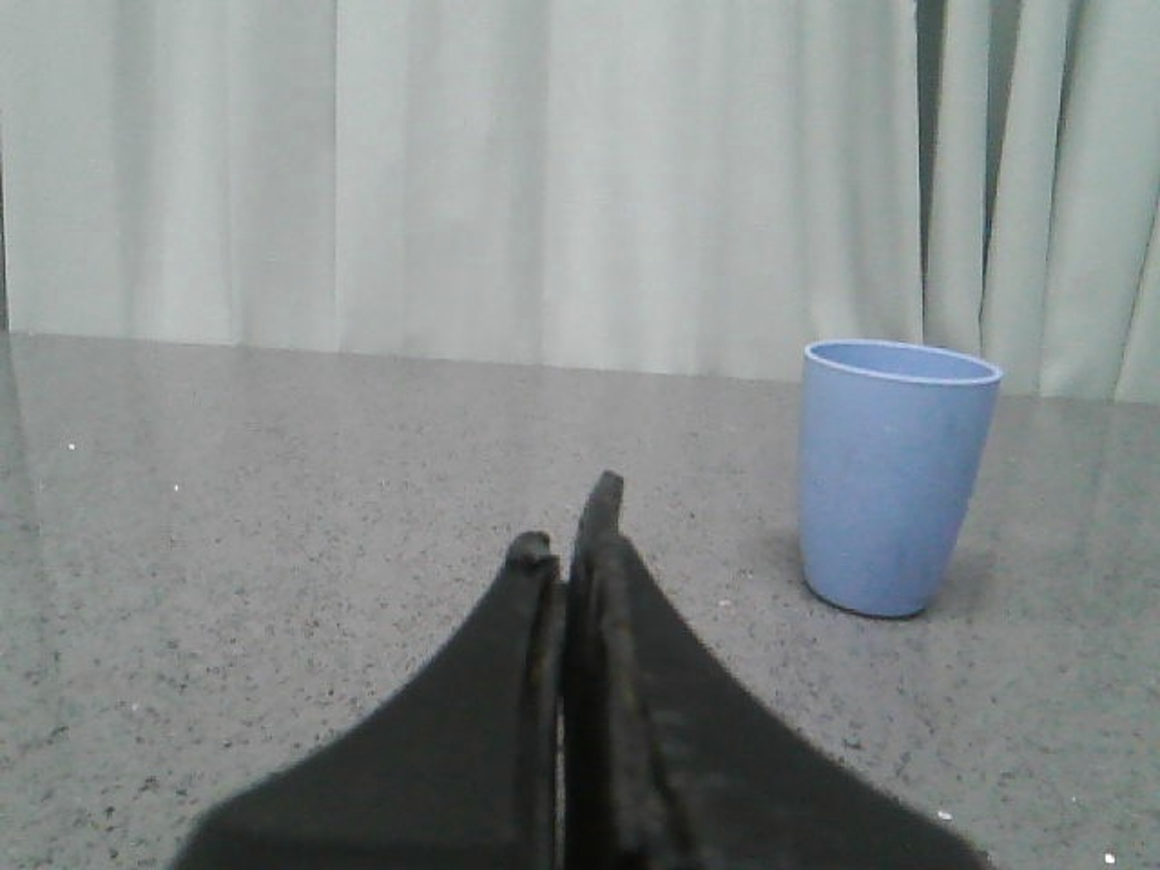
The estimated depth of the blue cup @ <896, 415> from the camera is 34cm.
